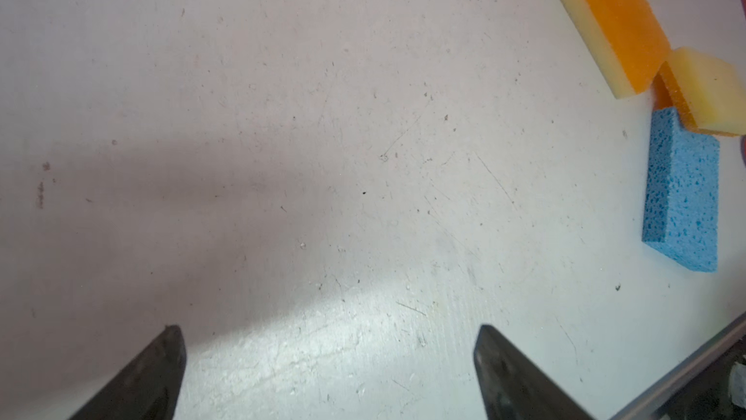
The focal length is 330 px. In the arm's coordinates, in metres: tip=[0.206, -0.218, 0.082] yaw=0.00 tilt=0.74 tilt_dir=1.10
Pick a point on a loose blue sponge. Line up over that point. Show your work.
Loose blue sponge: pixel (680, 187)
Where the gripper would land: (268, 298)
Offset right in the picture ~ 0.347 m
Offset up in the picture ~ 0.060 m
Picture right, in the arm's axes = (cos(yaw), sin(yaw)) = (cos(0.00), sin(0.00)) = (1.000, 0.000)
Picture up, in the arm's axes = (-sin(yaw), cos(yaw)) = (0.000, 1.000)
Move = offset right * picture right + offset up * picture up = 0.347 * (1.000, 0.000) + 0.060 * (0.000, 1.000) = (0.347, 0.060) m
Goal = tip + move = (0.206, -0.218) + (0.347, 0.060) = (0.553, -0.158) m
Distance to move = sqrt(0.347**2 + 0.060**2) = 0.352 m
Lined up before the move (within 0.02 m)? 0.352 >= 0.02, so no
